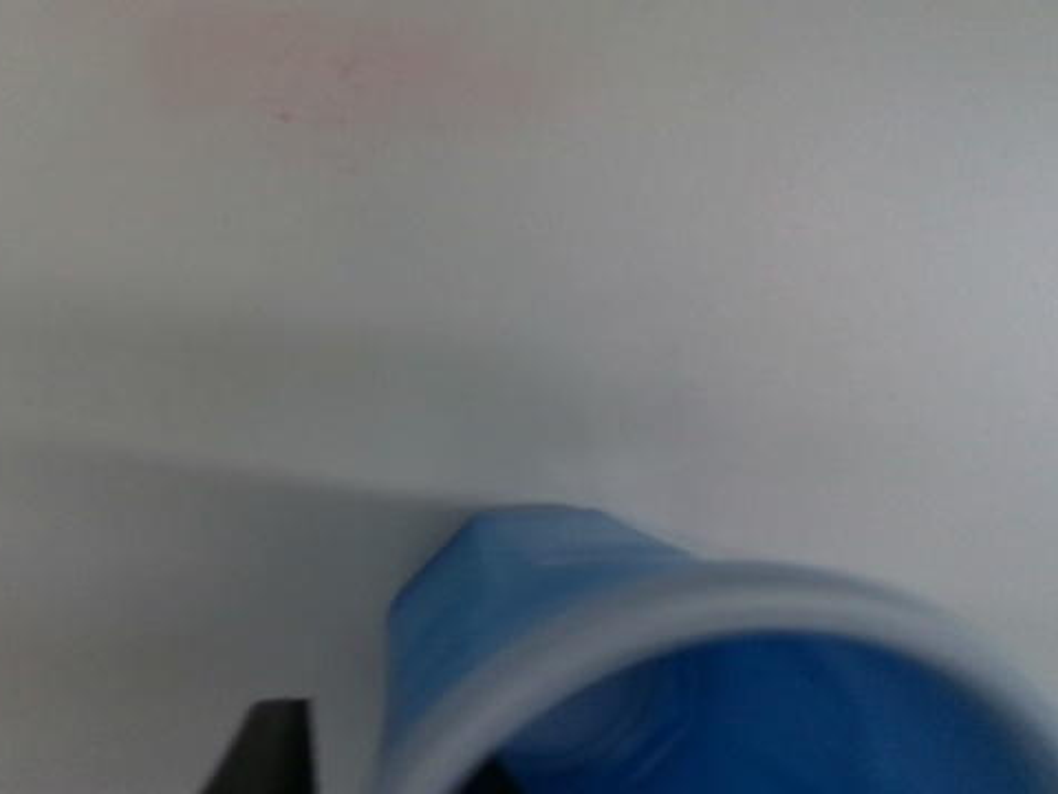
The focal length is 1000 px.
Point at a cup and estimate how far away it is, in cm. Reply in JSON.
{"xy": [721, 662], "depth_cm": 16.3}
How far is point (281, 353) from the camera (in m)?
0.153
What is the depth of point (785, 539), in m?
0.160
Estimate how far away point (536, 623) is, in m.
0.159
